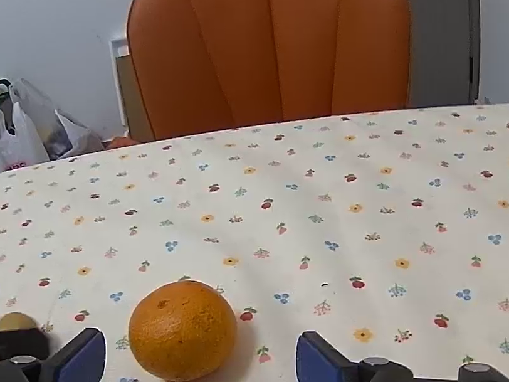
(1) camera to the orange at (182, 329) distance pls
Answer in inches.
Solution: About 7.0 inches.
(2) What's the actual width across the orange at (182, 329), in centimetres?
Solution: About 4.4 centimetres.
